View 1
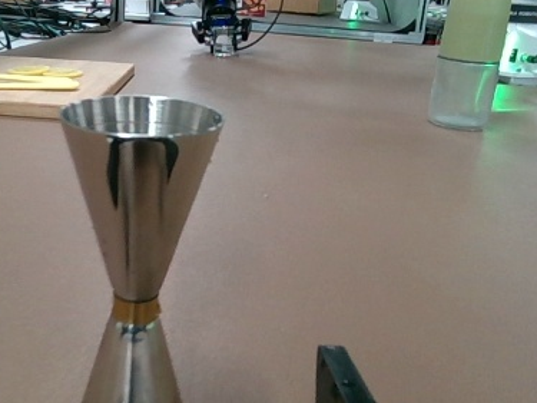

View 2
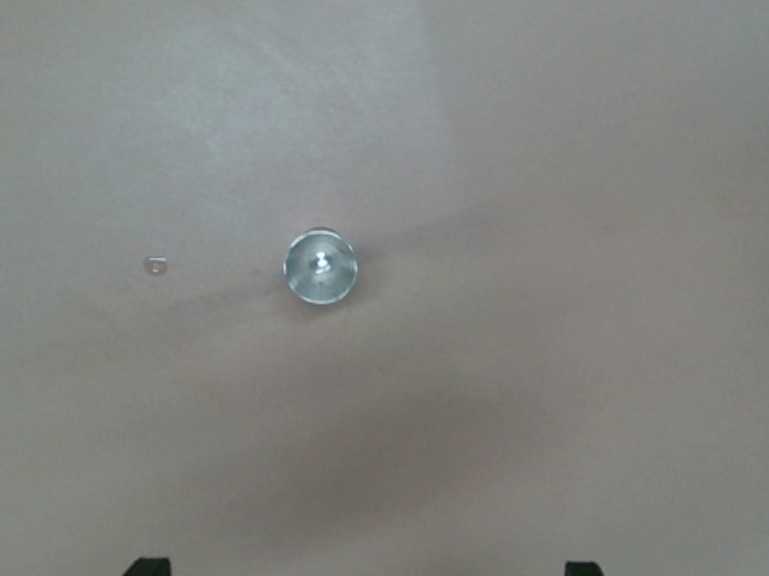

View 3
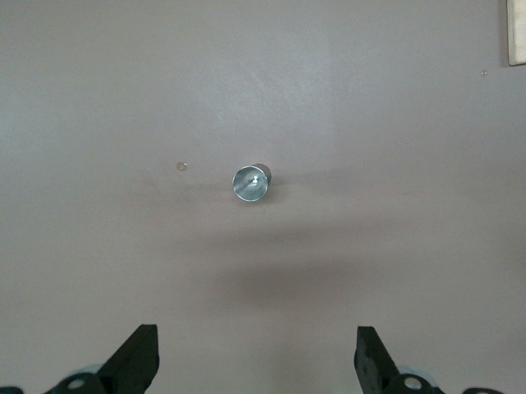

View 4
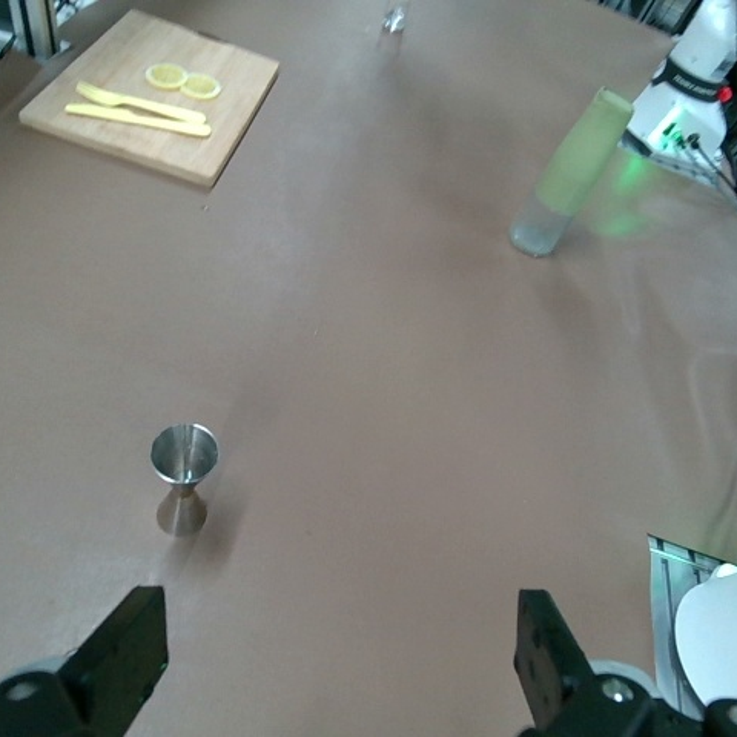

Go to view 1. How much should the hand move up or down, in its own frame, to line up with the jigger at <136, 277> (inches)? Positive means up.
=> +0.9
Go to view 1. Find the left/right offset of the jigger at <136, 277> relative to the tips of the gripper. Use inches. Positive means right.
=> -0.2
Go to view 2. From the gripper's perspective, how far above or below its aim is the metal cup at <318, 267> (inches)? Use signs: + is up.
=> +2.9
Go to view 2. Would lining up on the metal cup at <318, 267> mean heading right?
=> no
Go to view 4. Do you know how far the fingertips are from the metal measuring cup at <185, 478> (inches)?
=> 11.8
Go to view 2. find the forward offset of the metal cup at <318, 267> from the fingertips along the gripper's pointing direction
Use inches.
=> 11.2
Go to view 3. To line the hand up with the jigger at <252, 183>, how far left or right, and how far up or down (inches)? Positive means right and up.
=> -1.1, +2.6
